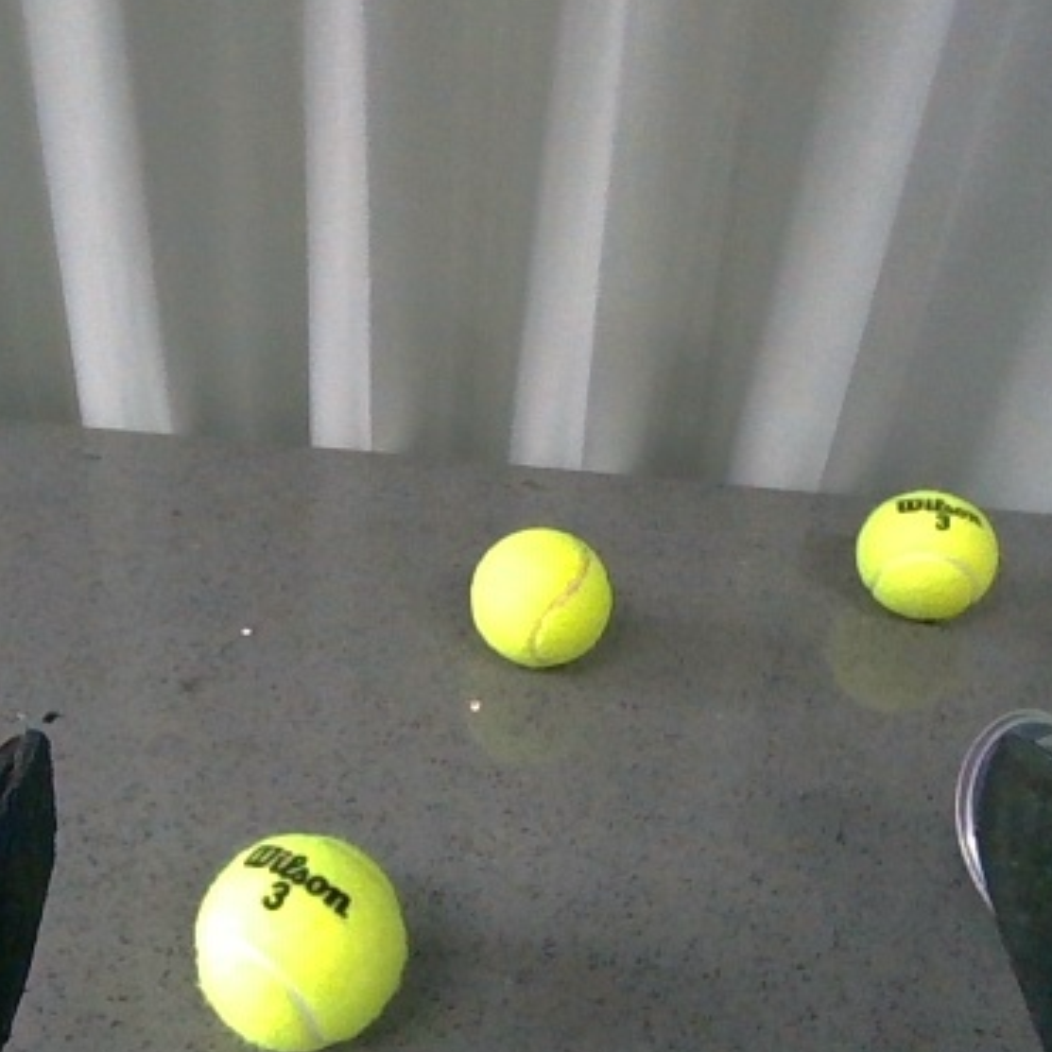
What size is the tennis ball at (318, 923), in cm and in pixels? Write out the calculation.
Real size ≈ 6.6 cm
Opposite edges: (223, 1020), (375, 867)
Size in the image = √((375 − 223)² + (1020 − 867)²) = 216 px
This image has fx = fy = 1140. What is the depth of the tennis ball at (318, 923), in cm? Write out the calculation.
Depth = focal length × real size ÷ size in the image = 1140 × 6.6 ÷ 216 = 34.8 cm
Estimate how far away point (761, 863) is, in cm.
45.2
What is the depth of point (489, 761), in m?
0.50
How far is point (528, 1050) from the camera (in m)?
0.38
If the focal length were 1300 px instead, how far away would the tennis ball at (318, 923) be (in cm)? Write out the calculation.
Depth = focal length × real size ÷ size in the image = 1300 × 6.6 ÷ 216 = 39.7 cm
